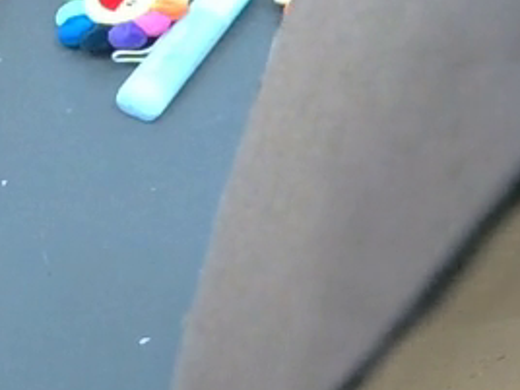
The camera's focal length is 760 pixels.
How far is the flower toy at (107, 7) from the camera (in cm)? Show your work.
Actual span: about 6.8 cm
Opposite edges: (61, 7), (187, 7)
Span in pixels = 187 - 61 = 126 px
Depth = focal length * actual span / span in pixels = 760 * 6.8 / 126 = 41.0 cm
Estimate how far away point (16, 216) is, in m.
0.332
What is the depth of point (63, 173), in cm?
34.6
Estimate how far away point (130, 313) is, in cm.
30.8
